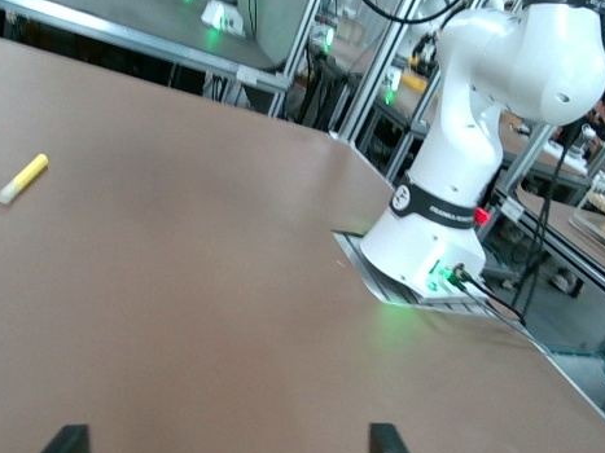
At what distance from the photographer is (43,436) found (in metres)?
0.349

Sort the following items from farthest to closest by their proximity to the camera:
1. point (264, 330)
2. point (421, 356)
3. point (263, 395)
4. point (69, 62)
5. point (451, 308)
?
1. point (69, 62)
2. point (451, 308)
3. point (421, 356)
4. point (264, 330)
5. point (263, 395)

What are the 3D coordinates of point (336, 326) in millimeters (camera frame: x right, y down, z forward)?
(42, 127, 634)

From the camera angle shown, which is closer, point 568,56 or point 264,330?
point 264,330

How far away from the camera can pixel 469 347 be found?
28.35 inches

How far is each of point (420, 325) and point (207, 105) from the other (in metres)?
0.845

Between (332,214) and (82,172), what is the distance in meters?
0.455

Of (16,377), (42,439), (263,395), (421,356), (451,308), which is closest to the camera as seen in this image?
(42,439)

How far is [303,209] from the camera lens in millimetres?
930

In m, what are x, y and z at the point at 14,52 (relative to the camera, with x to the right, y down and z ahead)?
(-0.648, -0.394, 1.092)

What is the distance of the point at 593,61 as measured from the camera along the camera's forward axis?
0.660 metres

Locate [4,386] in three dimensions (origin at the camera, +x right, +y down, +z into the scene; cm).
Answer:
(-23.5, 12.6, 37.2)

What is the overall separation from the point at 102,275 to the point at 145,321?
84mm

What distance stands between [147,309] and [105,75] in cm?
87.0

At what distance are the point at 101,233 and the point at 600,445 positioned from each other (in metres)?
0.669

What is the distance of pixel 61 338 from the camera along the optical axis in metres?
0.438

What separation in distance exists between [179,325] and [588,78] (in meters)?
0.584

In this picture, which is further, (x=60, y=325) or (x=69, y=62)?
(x=69, y=62)

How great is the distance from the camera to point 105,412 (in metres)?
0.390

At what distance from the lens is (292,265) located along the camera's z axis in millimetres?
726

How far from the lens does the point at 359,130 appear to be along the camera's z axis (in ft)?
5.184

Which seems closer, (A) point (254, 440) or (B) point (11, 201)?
(A) point (254, 440)

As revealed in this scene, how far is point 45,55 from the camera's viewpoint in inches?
45.69
